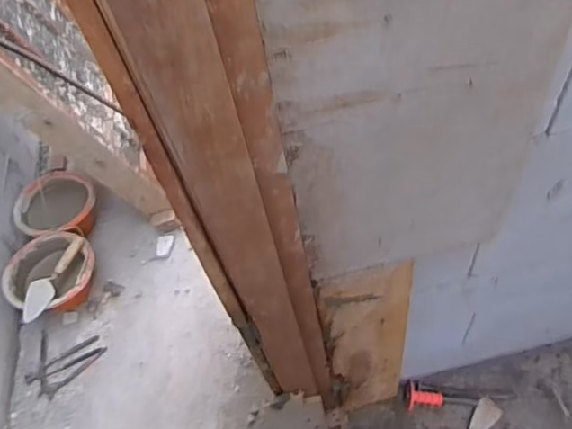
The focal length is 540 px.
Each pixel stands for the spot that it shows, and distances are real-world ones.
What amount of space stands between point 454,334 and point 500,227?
0.57 m

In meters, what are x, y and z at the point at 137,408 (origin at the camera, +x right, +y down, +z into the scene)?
(-0.421, 0.550, 1.604)

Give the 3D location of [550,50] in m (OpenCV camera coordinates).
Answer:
(0.277, -0.171, 0.533)

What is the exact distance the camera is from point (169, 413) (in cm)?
159.3

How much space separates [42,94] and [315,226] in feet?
3.30

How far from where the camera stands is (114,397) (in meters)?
1.63

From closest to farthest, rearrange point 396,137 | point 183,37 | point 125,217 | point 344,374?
point 183,37 < point 396,137 < point 344,374 < point 125,217

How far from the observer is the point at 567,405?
4.799 ft

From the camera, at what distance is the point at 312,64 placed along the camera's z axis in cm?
50.2

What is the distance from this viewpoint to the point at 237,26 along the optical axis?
417 millimetres

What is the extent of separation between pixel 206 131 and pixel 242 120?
0.04 meters

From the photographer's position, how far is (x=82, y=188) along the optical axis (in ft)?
6.12

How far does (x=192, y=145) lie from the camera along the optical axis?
50.3 cm

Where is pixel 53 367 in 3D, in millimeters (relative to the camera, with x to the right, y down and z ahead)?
(-687, 449, 1679)

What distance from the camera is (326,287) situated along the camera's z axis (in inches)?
34.76

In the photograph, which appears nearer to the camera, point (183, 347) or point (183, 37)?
point (183, 37)

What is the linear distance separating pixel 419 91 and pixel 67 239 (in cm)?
147.8

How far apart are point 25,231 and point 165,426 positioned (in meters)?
0.80

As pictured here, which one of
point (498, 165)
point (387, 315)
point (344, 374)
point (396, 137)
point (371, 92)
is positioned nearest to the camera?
point (371, 92)

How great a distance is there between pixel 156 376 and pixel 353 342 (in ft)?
2.62

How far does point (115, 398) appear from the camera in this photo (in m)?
1.63

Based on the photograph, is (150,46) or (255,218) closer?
(150,46)

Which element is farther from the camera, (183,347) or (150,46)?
(183,347)
